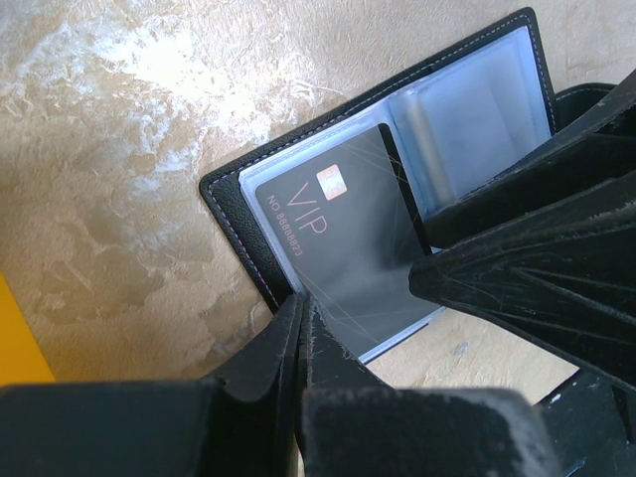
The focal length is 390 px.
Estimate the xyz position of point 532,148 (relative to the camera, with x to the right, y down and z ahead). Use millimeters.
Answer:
(95, -42, 175)

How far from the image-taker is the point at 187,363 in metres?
0.14

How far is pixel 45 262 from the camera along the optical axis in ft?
0.39

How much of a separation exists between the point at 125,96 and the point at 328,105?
67 mm

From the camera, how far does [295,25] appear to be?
132 mm

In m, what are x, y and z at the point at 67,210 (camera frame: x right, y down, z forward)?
(-0.079, -0.010, 0.118)

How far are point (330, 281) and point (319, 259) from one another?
11 millimetres

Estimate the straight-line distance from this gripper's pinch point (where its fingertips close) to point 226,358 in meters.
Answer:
0.04

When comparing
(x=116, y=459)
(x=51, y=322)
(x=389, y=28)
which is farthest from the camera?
(x=389, y=28)

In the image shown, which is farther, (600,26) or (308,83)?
(600,26)

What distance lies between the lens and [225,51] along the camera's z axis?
125mm

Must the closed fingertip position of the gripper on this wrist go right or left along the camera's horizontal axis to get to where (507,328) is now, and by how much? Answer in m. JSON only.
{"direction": "right", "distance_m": 0.068}

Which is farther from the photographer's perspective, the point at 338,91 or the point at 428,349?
the point at 428,349

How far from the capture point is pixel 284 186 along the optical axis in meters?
0.14

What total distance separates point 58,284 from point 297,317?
0.253 feet

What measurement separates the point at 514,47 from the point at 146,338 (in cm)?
18.7

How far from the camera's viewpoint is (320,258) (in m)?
0.15

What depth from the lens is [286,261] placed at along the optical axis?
144 millimetres

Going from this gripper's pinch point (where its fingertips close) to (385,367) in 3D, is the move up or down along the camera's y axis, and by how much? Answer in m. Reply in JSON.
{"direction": "down", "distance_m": 0.034}

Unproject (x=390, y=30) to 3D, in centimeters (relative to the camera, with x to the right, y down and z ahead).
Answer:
(2.5, -8.0, 14.5)

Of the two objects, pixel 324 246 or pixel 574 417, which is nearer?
pixel 324 246

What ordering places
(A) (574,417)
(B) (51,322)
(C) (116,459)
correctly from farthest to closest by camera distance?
(A) (574,417) > (B) (51,322) > (C) (116,459)

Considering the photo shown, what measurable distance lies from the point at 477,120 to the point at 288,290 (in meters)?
0.11

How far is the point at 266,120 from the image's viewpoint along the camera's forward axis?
13.5 cm

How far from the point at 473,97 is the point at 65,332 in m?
0.17

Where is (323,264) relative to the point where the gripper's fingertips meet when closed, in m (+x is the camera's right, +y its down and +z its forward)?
(0.008, -0.015, 0.002)

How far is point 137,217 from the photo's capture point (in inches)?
4.97
